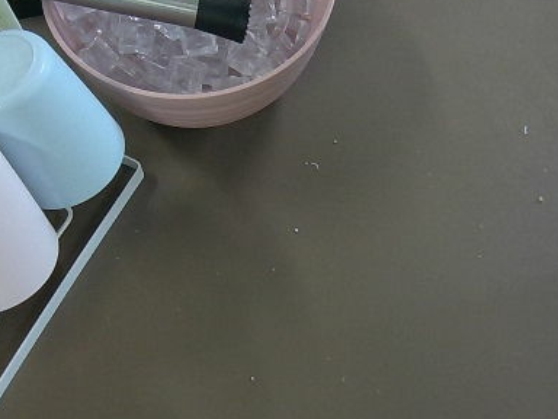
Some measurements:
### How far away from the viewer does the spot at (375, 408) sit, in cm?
43.4 cm

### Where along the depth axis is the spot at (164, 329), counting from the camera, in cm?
45.6 cm

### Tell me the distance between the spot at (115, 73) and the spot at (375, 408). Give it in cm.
28.3 cm

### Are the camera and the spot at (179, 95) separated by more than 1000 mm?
no

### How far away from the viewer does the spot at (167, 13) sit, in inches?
17.9 in

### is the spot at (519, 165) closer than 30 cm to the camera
no

